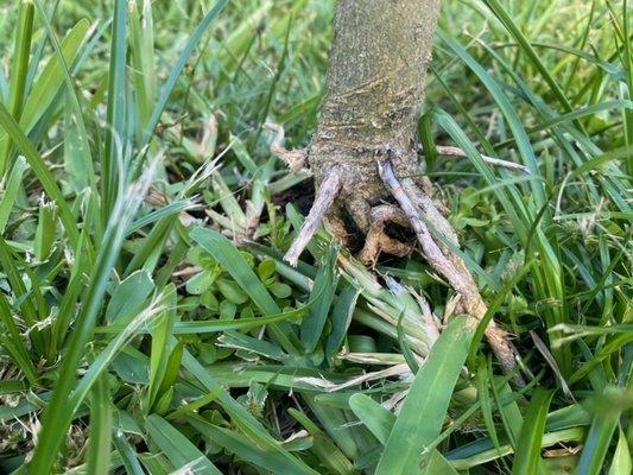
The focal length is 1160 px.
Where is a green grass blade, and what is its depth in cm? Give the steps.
Pixel: (82, 333)
Edge pixels: (39, 472), (146, 179)
Apparent span = √((146 − 39)² + (472 − 179)²) = 312 px
Actual span ≈ 11.0 cm
Depth = focal length × actual span ÷ apparent span = 1160 × 11.0 ÷ 312 = 40.9 cm
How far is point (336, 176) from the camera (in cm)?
54.6
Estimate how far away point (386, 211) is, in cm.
54.0
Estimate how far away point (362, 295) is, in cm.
53.0
